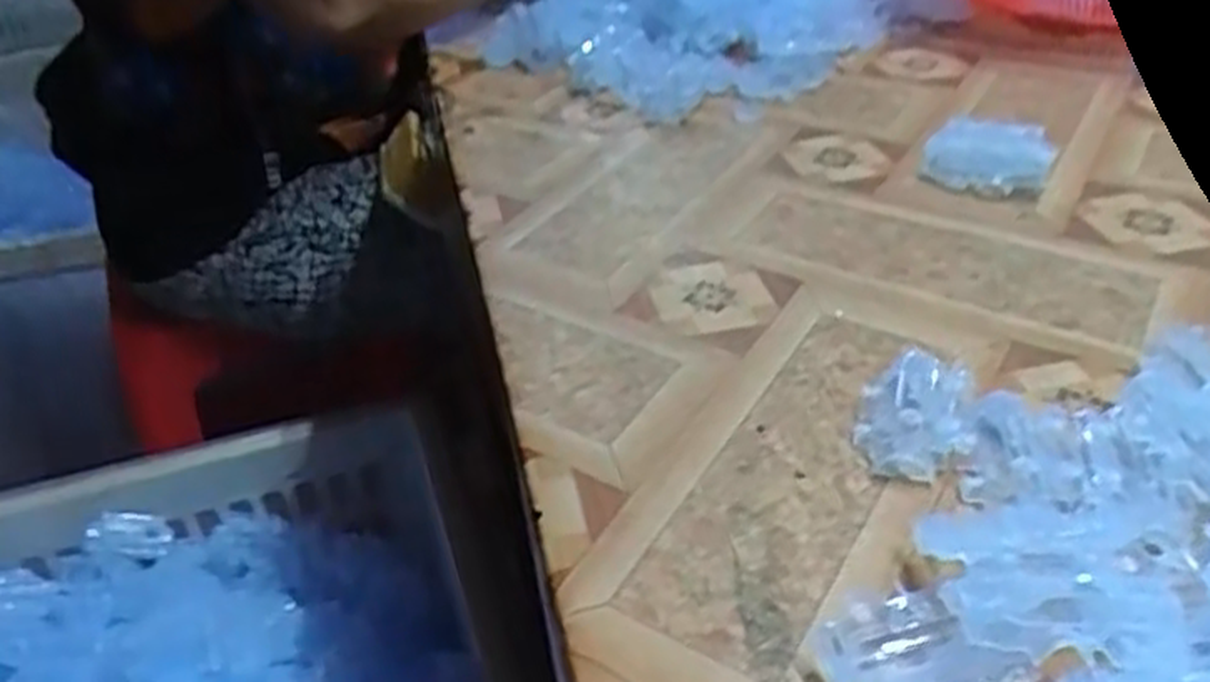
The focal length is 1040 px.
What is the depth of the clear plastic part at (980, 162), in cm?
57.8
